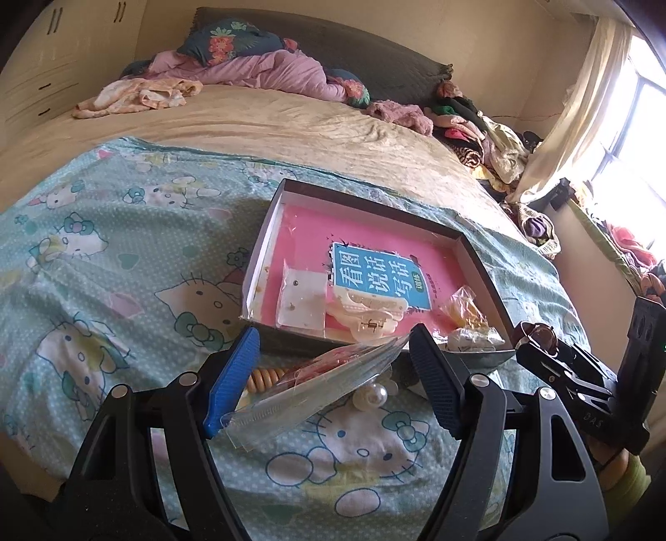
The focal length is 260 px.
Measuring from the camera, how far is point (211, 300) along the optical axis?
207mm

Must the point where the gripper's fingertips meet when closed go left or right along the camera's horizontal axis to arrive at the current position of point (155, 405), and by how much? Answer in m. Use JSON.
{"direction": "left", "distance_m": 0.056}

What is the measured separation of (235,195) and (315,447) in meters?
0.31

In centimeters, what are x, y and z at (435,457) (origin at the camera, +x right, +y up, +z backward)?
(8.8, -16.5, -16.1)

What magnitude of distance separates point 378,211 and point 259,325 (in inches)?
10.08

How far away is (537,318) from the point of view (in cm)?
35.5

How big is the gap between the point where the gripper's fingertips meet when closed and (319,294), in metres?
0.10

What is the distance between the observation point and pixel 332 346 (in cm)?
17.7

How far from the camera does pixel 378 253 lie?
32.6 cm

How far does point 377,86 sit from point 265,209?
6.001 ft

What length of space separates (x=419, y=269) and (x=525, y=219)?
150.8cm

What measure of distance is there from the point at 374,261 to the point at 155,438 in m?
0.29

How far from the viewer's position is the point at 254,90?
1029 millimetres

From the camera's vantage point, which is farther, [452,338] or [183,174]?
[183,174]

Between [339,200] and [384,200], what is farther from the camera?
[384,200]

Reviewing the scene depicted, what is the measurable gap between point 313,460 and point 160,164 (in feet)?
1.46

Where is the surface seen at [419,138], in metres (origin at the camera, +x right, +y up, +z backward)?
(0.445, 0.652, -1.154)

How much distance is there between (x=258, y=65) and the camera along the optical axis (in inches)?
39.72

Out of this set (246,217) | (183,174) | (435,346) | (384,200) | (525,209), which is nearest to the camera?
(435,346)

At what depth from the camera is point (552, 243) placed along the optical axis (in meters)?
1.18

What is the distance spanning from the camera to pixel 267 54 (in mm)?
1001

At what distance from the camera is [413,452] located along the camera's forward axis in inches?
6.37

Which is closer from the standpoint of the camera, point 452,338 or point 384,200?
point 452,338

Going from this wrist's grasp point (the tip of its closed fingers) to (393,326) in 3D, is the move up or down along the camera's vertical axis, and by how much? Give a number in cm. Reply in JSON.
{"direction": "down", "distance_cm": 2.1}

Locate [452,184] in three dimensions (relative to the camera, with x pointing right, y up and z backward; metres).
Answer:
(0.395, 0.268, -0.755)

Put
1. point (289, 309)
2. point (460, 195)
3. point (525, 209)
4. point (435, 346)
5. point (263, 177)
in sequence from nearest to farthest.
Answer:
point (435, 346) < point (289, 309) < point (263, 177) < point (460, 195) < point (525, 209)

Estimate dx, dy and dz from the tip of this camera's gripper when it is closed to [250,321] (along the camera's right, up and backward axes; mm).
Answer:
(-55, -2, -32)
